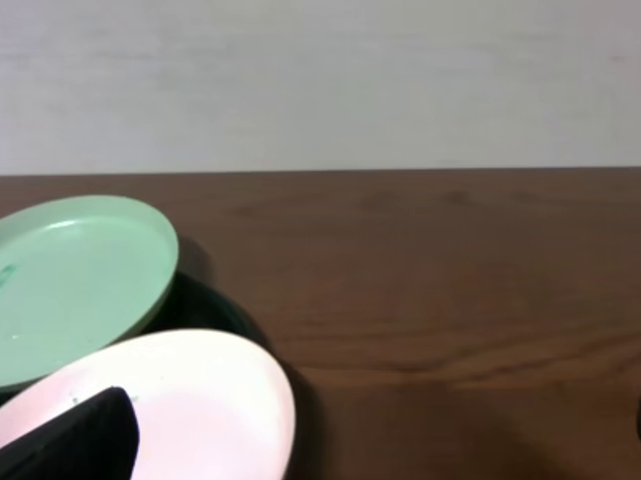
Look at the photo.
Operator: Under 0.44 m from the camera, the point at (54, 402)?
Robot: Yes
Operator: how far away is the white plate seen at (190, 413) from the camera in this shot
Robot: 0.306 m
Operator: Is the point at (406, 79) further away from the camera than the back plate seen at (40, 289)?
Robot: Yes
